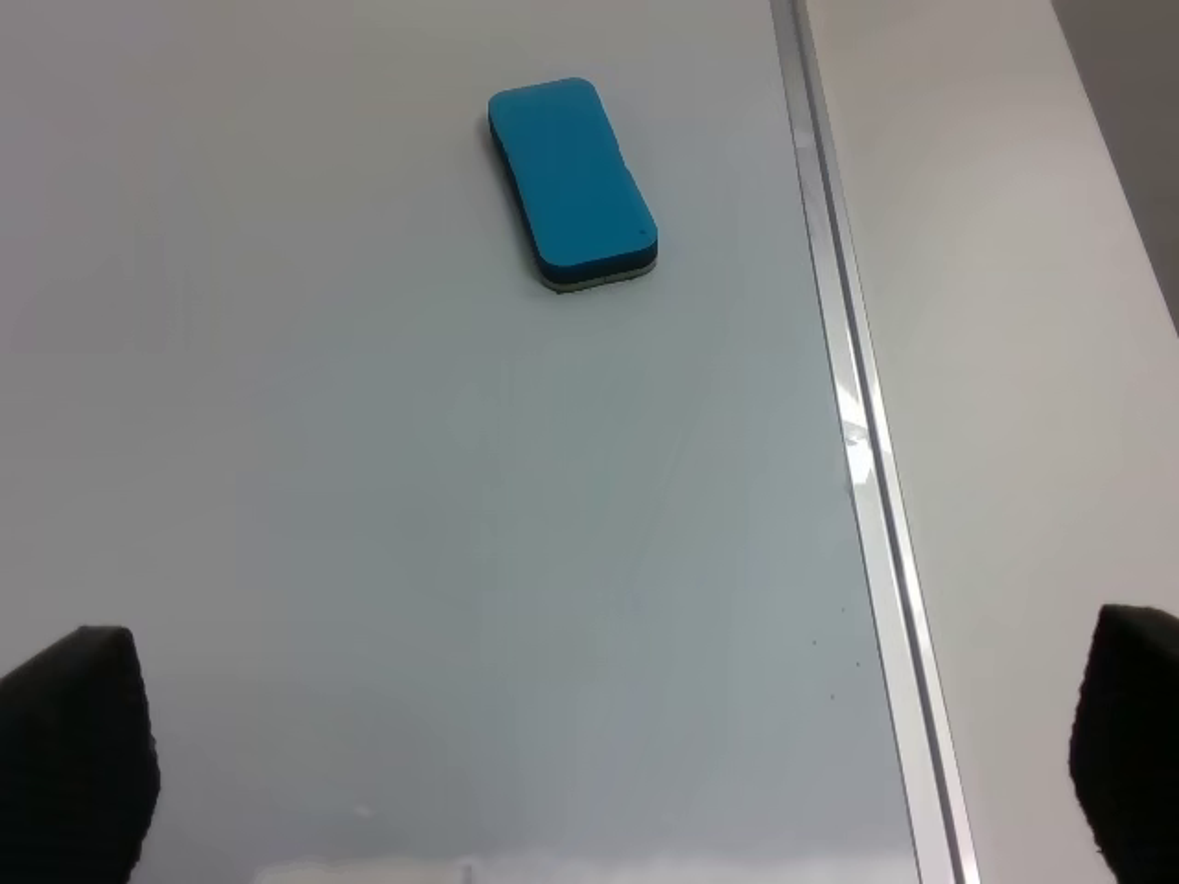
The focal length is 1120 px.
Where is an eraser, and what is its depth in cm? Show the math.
Pixel: (573, 183)
Opposite edges: (517, 202), (625, 164)
Span in pixels = √((625 - 517)² + (202 - 164)²) = 114 px
Physical span ≈ 5.2 cm
Distance from the camera = focal length · physical span / span in pixels = 1120 · 5.2 / 114 = 51.1 cm
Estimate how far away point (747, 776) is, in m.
0.38
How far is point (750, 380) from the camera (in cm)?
47.8
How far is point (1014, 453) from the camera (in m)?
0.46
